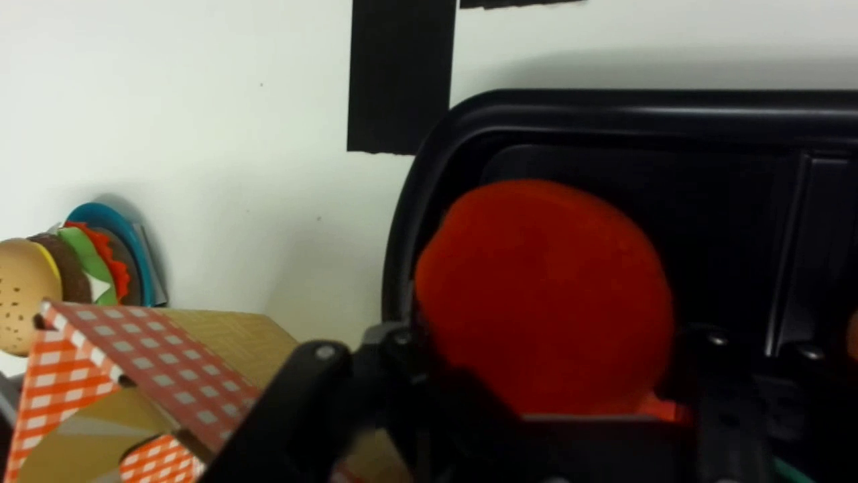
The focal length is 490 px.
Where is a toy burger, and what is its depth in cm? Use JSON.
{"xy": [82, 263], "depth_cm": 27.3}
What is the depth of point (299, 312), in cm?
25.2
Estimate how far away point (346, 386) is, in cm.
11.1
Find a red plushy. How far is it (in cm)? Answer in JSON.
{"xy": [540, 282], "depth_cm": 13.8}
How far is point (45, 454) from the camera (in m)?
0.14
